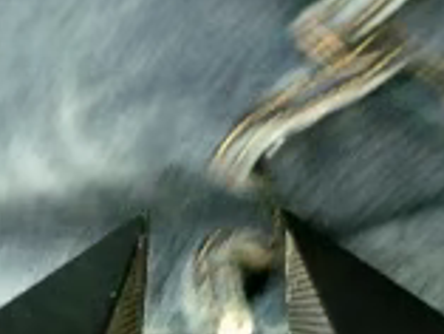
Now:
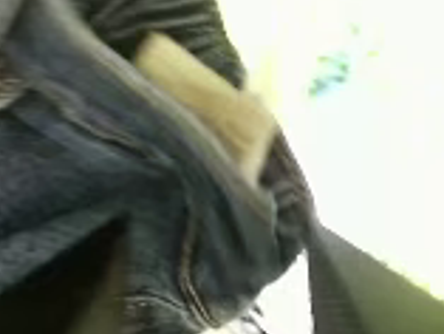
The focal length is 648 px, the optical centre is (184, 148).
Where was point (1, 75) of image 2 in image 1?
[379, 47]
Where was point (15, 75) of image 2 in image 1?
[398, 46]
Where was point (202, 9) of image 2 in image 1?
out of view
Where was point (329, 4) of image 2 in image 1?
out of view
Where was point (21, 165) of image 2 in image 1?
[387, 153]
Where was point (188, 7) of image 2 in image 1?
out of view
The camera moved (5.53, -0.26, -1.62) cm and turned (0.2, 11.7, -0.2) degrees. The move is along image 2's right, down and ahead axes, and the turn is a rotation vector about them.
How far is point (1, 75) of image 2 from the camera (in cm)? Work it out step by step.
Same point in image 1: (379, 47)
Lens distortion: small
With the camera's turn undone = (379, 47) rotated by (-0.2, -11.7, 0.2) degrees = (242, 54)
Shift in x = 242 - 1 = 241 px
Pixels from centre = 242 - 184 = 58 px
Depth = (focal length · move right - pixels from centre · move ahead) / shift = (648 · 5.53 - 58 · (-1.62)) / 241 = (3583.44 - (-93.96)) / 241 = 3677.4 / 241 = 15.3 cm
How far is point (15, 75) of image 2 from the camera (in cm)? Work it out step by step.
Same point in image 1: (398, 46)
Lens distortion: small
With the camera's turn undone = (398, 46) rotated by (-0.2, -11.7, 0.2) degrees = (259, 53)
Shift in x = 259 - 15 = 244 px
Pixels from centre = 259 - 184 = 75 px
Depth = (focal length · move right - pixels from centre · move ahead) / shift = (648 · 5.53 - 75 · (-1.62)) / 244 = (3583.44 - (-121.5)) / 244 = 3704.94 / 244 = 15.2 cm
